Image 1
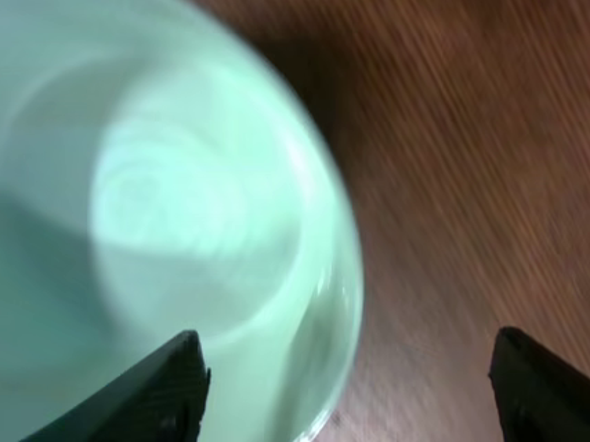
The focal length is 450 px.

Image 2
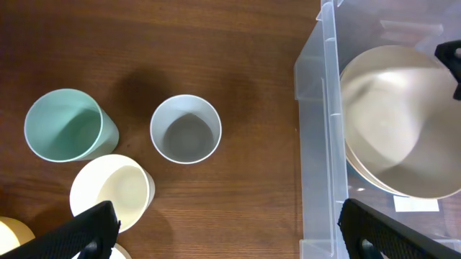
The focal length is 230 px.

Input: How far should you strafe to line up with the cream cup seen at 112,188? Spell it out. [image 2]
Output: left by fifteen centimetres
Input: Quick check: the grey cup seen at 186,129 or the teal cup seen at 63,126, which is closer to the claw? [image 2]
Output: the grey cup
